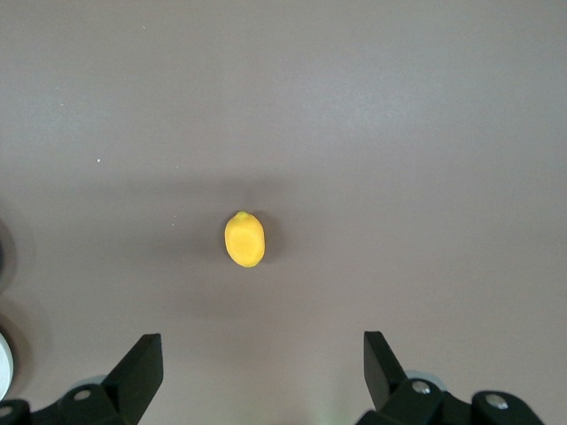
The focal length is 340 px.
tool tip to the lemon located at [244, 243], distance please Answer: The lemon located at [244, 243] is 371 millimetres away.
